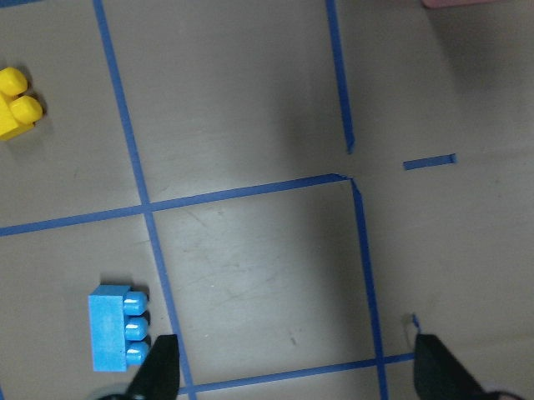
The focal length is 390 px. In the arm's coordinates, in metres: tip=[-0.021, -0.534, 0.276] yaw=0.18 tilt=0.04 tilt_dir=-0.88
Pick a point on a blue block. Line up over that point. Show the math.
Blue block: pixel (118, 333)
Going straight down, the gripper lands at: (276, 213)
Error right in the image ≈ -0.183 m
Error up in the image ≈ -0.128 m
Image right, in the arm's axes = (cos(yaw), sin(yaw)) = (cos(0.18), sin(0.18)) = (0.984, 0.179)
Image up, in the arm's axes = (-sin(yaw), cos(yaw)) = (-0.179, 0.984)
Move = error right × image right + error up × image up = -0.183 × (0.984, 0.179) + (-0.128) × (-0.179, 0.984) = (-0.157, -0.159) m
New position = tip + move = (-0.021, -0.534) + (-0.157, -0.159) = (-0.178, -0.693) m
Distance to move = √((-0.157)² + (-0.159)²) = 0.223 m
Lined up before moving (within 0.02 m)? 0.223 ≥ 0.02, so no
